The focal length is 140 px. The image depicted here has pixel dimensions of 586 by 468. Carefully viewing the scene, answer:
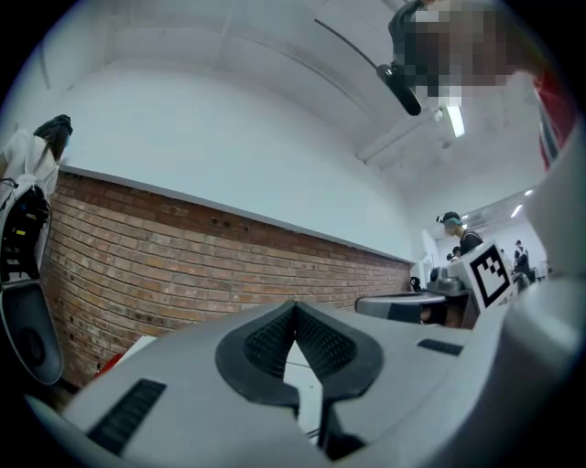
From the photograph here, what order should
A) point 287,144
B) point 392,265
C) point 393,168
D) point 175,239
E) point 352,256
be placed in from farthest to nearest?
point 393,168
point 392,265
point 352,256
point 287,144
point 175,239

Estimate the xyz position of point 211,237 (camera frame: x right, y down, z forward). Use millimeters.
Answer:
(-467, 17, 733)

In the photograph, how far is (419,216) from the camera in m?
2.402

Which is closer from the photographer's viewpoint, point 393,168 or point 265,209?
point 265,209

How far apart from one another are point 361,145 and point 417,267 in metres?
2.557

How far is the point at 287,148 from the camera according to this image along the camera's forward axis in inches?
41.38

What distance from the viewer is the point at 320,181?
3.787 feet

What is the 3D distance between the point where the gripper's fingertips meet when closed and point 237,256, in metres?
0.755

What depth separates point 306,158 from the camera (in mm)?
1141

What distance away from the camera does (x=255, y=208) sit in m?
0.772

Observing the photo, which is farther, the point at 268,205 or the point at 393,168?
the point at 393,168

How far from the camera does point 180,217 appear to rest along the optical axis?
0.664 metres

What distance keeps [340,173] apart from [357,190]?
30.2 cm

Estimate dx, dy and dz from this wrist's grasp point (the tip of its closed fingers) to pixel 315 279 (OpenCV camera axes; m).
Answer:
(0.165, 0.294, 0.919)

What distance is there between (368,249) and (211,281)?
1.437 meters

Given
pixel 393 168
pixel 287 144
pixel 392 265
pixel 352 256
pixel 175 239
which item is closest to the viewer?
pixel 175 239

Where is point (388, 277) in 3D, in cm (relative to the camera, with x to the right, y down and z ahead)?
(135.5, 61.3, 168.9)

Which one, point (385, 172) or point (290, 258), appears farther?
point (385, 172)

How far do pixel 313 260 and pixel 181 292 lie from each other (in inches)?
35.07

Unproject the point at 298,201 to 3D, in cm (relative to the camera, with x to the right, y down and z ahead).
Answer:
(4.2, -23.2, 95.8)

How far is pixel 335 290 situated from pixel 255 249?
75.5 centimetres

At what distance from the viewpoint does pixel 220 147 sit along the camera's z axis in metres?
0.739

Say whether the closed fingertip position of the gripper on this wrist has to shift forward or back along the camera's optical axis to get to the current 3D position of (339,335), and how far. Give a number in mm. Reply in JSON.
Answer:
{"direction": "back", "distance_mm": 53}

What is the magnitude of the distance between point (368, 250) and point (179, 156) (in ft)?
5.882

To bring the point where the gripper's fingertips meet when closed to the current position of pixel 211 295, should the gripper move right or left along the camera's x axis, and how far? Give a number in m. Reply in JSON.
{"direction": "left", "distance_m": 0.448}

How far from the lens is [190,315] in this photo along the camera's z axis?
1.845ft

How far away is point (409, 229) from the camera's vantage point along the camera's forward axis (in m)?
2.411
